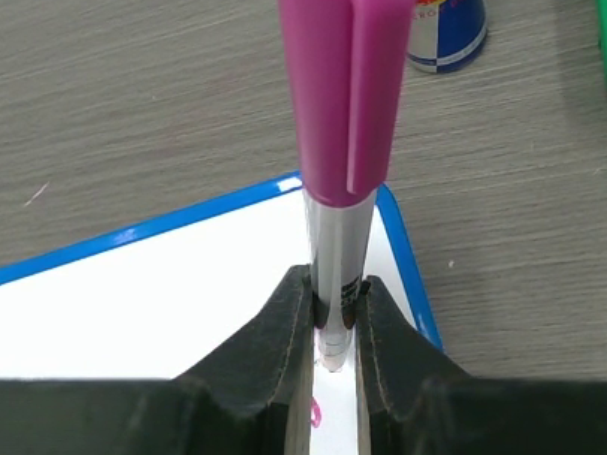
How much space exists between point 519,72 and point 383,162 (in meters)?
0.28

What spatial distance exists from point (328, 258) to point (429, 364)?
2.5 centimetres

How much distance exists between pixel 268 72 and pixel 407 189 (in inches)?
5.32

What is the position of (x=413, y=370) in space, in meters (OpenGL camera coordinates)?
(0.016, -0.021, -0.084)

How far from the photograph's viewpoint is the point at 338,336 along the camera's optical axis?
143 millimetres

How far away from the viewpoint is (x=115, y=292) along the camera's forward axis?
204mm

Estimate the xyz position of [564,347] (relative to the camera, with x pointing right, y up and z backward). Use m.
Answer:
(0.120, -0.055, -0.261)

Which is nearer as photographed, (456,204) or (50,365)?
(50,365)

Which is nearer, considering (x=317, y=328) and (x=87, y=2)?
(x=317, y=328)

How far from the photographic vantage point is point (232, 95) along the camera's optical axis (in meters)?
0.40

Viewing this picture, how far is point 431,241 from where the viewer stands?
12.03 inches

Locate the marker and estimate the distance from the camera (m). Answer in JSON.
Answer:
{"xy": [344, 53], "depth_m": 0.054}

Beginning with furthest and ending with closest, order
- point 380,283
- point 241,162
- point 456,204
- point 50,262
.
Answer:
point 241,162, point 456,204, point 50,262, point 380,283

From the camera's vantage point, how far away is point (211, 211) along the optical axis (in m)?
0.19

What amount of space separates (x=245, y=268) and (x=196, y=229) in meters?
0.02

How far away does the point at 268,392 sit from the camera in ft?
0.25

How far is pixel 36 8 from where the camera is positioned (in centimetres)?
52.5

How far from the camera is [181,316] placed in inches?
7.84
